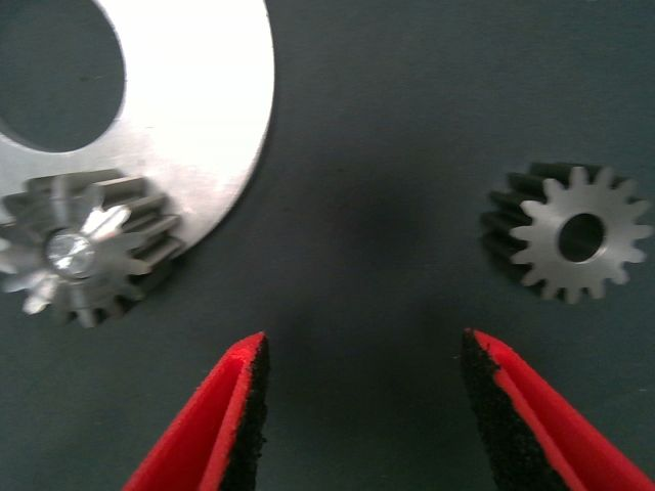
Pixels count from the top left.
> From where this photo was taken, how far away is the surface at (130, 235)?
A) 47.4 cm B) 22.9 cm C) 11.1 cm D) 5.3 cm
C) 11.1 cm
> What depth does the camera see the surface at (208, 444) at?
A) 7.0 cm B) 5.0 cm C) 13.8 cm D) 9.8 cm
A) 7.0 cm
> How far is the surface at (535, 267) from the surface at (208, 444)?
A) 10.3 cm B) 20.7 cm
A) 10.3 cm
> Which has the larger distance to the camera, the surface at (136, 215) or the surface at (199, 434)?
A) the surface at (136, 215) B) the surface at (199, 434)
A) the surface at (136, 215)
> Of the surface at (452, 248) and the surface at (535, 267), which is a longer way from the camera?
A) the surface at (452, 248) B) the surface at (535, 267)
A) the surface at (452, 248)
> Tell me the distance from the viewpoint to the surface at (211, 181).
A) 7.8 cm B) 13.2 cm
B) 13.2 cm
